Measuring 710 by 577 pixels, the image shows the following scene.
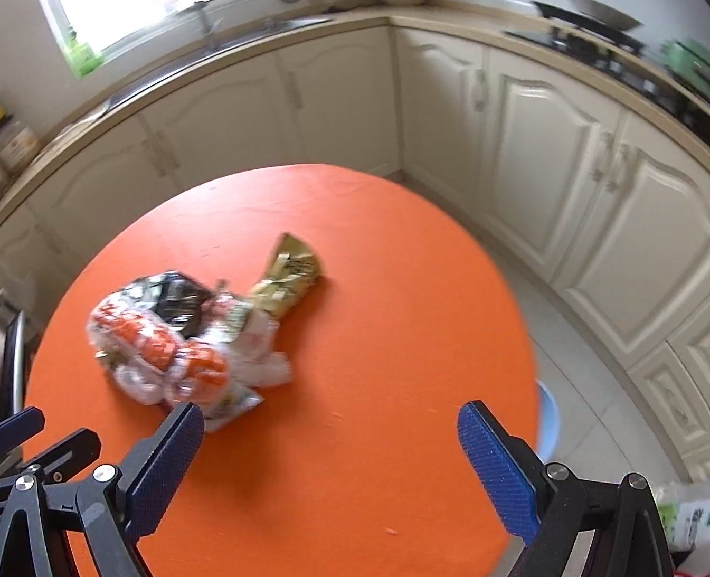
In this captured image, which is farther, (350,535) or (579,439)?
(579,439)

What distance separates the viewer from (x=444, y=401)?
0.202 meters

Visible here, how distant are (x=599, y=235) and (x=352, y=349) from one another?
80.2 centimetres

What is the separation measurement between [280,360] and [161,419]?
113 millimetres

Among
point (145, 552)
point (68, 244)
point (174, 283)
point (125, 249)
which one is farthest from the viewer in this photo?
point (68, 244)

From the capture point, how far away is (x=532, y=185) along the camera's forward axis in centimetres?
80.1

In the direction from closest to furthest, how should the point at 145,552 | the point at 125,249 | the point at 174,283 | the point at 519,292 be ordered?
the point at 145,552
the point at 174,283
the point at 125,249
the point at 519,292

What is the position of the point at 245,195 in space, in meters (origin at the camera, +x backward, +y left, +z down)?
(-0.362, 0.128, -0.113)

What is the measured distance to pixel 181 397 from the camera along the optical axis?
17.3 cm

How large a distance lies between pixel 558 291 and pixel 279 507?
103.3 cm

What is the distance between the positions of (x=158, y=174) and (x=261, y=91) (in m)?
0.383

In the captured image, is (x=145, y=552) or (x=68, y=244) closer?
(x=145, y=552)

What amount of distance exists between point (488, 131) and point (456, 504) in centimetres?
95.5

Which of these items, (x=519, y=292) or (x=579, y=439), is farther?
(x=519, y=292)

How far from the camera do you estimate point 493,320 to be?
233 mm

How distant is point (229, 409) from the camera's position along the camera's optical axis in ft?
0.651

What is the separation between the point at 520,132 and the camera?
2.388 feet

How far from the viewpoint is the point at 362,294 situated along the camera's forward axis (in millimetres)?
259

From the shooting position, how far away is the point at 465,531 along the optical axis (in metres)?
0.149

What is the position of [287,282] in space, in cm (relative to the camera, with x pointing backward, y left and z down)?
(-24.9, 5.2, -0.5)

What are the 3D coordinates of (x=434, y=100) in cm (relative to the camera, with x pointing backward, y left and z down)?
(-92.6, -27.0, -62.3)

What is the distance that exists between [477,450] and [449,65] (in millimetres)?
1020

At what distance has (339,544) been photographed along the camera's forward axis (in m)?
0.152
